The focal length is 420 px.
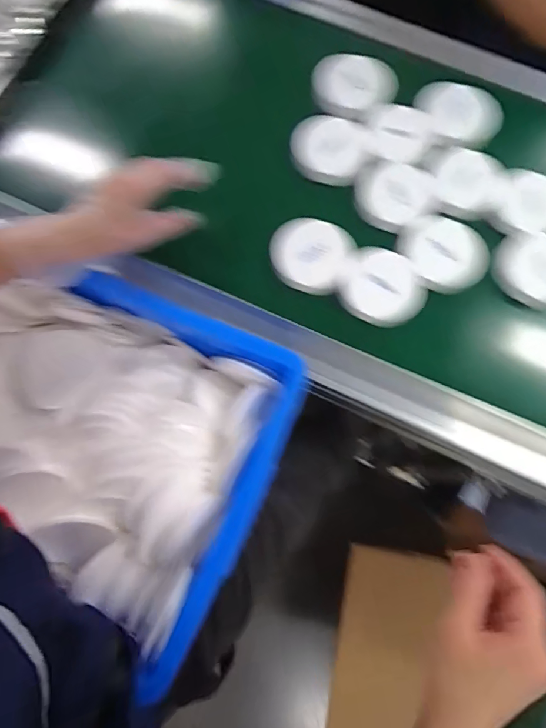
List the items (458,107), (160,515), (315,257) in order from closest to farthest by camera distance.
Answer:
1. (160,515)
2. (315,257)
3. (458,107)

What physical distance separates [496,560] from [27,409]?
424 mm

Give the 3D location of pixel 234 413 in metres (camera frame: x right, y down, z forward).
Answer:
(-0.037, 0.048, 0.405)

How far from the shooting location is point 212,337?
1.374ft

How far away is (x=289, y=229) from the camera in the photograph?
1.481ft

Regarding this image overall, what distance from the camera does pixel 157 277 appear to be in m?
0.43

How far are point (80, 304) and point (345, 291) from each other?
279mm

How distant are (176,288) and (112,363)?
0.347ft

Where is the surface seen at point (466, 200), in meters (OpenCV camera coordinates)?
(0.218, -0.184, 0.472)

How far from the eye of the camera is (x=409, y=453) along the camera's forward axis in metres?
0.95

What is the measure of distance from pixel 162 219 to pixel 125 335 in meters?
0.14

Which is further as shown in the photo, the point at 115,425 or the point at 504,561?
the point at 115,425

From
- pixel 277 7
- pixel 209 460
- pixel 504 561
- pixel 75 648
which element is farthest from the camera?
pixel 277 7

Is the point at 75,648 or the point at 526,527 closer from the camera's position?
the point at 75,648

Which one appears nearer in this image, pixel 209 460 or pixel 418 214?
pixel 209 460

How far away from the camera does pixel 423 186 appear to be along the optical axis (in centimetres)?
47.6

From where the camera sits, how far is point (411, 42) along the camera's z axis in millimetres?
560

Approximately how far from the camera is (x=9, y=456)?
0.36 m

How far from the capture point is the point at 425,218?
1.524ft

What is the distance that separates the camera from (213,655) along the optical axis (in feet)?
1.49

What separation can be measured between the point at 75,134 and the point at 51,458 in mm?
515

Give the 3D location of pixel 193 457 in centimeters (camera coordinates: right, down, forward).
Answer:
(-7.5, 8.8, 39.5)

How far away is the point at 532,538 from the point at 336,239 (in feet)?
1.58
